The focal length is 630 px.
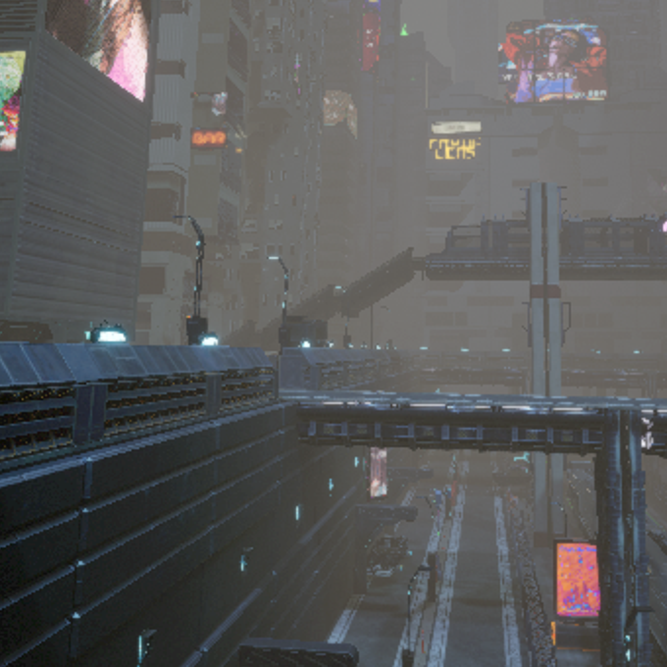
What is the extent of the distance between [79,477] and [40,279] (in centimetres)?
1791

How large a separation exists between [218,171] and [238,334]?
15.9m

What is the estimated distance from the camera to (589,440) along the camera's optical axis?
23.6 metres

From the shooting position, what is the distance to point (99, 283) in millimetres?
32269

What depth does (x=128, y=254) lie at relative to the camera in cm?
3455

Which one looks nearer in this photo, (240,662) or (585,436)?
(240,662)

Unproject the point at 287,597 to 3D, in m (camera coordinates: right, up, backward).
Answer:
(-1.55, -9.91, -26.04)

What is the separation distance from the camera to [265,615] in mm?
23635

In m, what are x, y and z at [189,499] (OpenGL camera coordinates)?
(-3.59, -4.13, -17.53)

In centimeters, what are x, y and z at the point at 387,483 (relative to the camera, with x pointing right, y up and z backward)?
(451, -1126, -5038)

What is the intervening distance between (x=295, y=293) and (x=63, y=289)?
45500 millimetres

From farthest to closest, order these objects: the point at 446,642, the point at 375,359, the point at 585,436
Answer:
the point at 375,359 → the point at 446,642 → the point at 585,436

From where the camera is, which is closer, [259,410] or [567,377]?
[259,410]

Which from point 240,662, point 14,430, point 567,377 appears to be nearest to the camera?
point 14,430

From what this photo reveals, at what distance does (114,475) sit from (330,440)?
13128 millimetres

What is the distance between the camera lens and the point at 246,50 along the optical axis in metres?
64.1

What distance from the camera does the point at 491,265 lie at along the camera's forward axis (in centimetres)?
4856

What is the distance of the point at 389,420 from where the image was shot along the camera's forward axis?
25.8m

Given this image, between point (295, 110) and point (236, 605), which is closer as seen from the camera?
point (236, 605)

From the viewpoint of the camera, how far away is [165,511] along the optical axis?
1633cm

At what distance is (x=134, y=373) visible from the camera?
51.0 feet

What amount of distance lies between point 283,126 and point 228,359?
60.3 metres

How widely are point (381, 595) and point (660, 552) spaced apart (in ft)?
51.5
